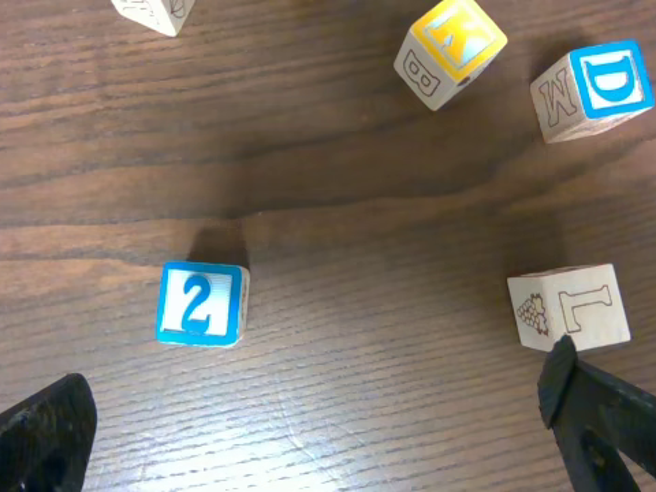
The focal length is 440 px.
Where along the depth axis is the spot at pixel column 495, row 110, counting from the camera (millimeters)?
213 mm.

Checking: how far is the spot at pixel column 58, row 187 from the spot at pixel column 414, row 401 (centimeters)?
18.3 cm.

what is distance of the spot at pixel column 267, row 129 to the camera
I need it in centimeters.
20.2 cm.

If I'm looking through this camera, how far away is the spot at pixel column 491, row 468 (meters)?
0.194 m.

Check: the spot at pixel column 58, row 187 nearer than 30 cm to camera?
Yes.

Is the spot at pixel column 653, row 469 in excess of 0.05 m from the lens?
Yes.

